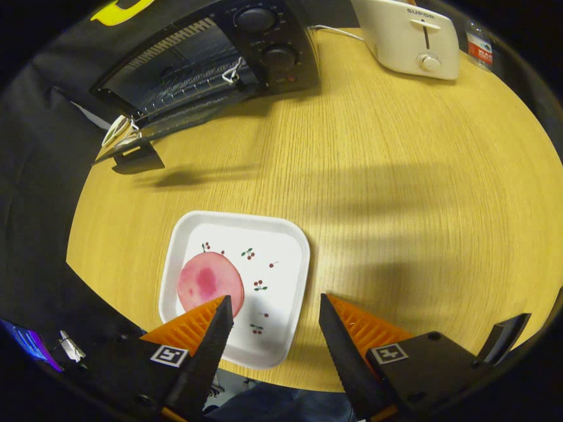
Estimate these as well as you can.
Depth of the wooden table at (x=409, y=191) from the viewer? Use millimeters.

Depth: 157 mm.

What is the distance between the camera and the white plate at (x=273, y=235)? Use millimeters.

The camera is 181 mm from the white plate at (x=273, y=235).

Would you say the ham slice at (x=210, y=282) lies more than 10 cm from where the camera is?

Yes.

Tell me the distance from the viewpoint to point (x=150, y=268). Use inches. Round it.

Depth: 9 in.

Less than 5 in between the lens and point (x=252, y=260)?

No.

